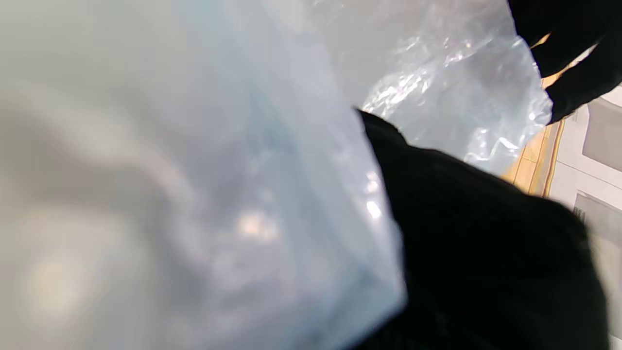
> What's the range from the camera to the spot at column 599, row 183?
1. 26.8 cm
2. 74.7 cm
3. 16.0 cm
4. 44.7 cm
4
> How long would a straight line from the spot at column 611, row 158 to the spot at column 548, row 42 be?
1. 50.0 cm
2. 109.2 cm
1
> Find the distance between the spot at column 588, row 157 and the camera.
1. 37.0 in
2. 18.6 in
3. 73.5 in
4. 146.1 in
2
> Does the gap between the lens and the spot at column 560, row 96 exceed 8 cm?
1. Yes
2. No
1
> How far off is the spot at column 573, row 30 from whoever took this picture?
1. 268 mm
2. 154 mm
2
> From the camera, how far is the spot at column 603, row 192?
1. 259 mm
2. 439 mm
2
